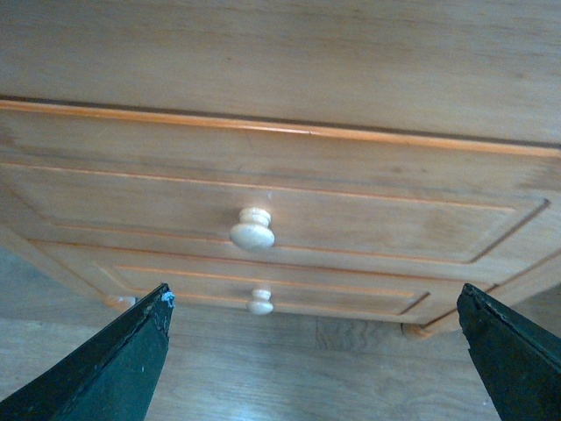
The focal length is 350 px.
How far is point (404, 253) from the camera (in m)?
0.225
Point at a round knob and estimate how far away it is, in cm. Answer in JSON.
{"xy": [252, 236], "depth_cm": 18.7}
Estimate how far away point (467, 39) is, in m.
0.100
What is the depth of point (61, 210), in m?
0.217
